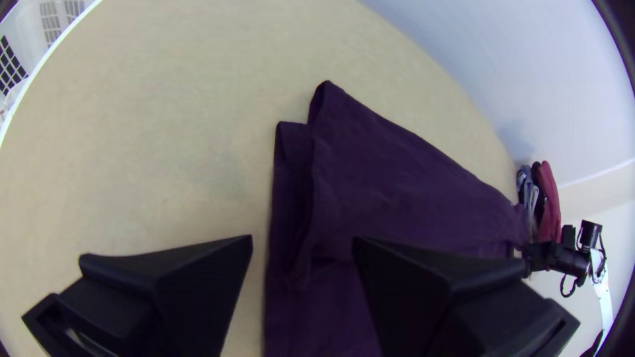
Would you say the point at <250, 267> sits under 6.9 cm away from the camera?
No.
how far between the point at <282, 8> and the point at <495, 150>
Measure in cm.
Around 51.0 cm, point to point.
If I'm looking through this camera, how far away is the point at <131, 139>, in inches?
Estimated at 4.6 in.
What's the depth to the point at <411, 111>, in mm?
That's 238 mm.
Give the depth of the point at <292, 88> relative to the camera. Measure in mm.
It's about 174 mm away.
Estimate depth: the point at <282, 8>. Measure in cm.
Approximately 19.4 cm.
